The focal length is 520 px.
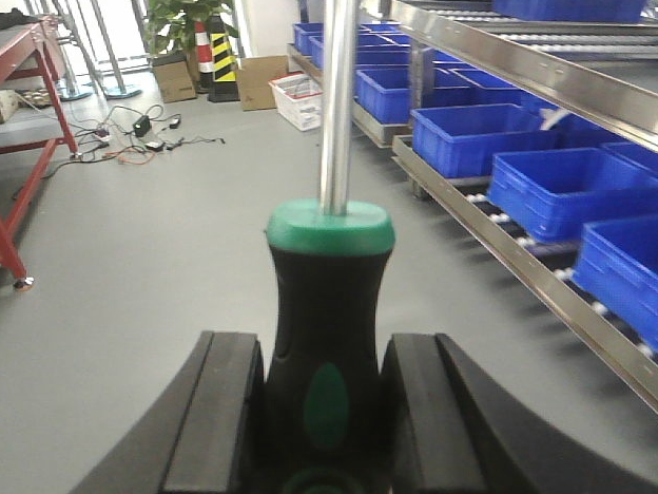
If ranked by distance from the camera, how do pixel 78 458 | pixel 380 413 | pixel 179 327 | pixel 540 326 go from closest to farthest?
1. pixel 380 413
2. pixel 78 458
3. pixel 540 326
4. pixel 179 327

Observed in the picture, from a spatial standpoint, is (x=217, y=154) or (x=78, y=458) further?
(x=217, y=154)

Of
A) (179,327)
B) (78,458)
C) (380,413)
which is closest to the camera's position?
(380,413)

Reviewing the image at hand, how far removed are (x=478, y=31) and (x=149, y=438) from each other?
1523 millimetres

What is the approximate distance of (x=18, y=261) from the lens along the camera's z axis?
216.1 centimetres

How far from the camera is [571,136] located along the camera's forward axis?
1920 mm

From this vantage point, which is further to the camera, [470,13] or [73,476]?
[470,13]

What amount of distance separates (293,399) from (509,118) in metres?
2.285

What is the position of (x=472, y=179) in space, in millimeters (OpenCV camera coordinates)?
(516, -241, 1873)

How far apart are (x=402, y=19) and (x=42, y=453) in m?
1.771

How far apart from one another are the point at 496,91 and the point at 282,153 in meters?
1.262

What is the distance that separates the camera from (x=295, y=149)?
312.2cm

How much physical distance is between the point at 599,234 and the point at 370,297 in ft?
4.353

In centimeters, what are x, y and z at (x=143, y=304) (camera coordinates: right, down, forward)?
(-69.7, 21.7, 198.2)

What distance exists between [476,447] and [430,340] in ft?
0.103

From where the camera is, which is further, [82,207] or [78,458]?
[82,207]

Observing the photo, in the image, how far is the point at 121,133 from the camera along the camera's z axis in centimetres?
359.6

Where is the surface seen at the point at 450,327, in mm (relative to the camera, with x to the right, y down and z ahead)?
(408, 270, 1762)

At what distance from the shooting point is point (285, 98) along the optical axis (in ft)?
11.224

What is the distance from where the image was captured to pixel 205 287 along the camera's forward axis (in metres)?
2.043

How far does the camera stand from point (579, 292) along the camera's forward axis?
1.386 metres

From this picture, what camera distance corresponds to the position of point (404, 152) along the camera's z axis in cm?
214.2

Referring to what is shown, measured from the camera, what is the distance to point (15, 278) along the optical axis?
2170mm
